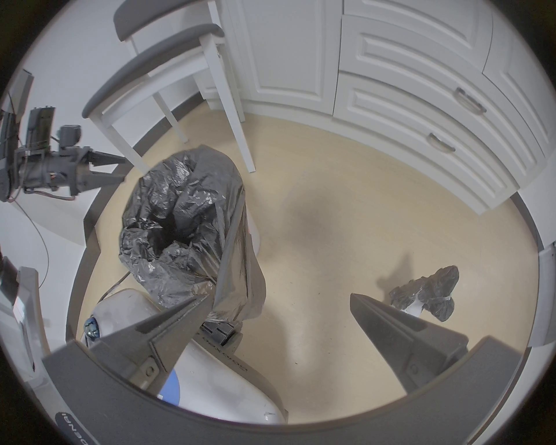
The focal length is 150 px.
Prompt: How far is the point at (276, 335) to the point at (318, 106)?
[A] 76.5 cm
[B] 40.4 cm
Response: A

Prompt: Measured from the camera, is the point at (276, 335) farther than the point at (256, 97)?
[A] No
[B] Yes
Response: A

Prompt: The point at (367, 168) closer than 100 cm to the lens?
[A] Yes
[B] No
Response: A

Prompt: How far off is the point at (350, 286) from whoever took this picture?
[A] 15.1 cm
[B] 22.7 cm
[C] 34.0 cm
[D] 10.1 cm
Response: C

Prompt: How distant is the point at (350, 286) from the point at (176, 180)?
[A] 81.5 cm
[B] 44.2 cm
[C] 24.0 cm
Response: B

Prompt: the depth at the point at (176, 180)?
[A] 73.7 cm
[B] 22.0 cm
[C] 40.2 cm
Response: B

Prompt: How far off is the point at (318, 106) from whoever took this picture?
[A] 9.3 cm
[B] 16.1 cm
[C] 48.6 cm
[D] 28.0 cm
Response: C

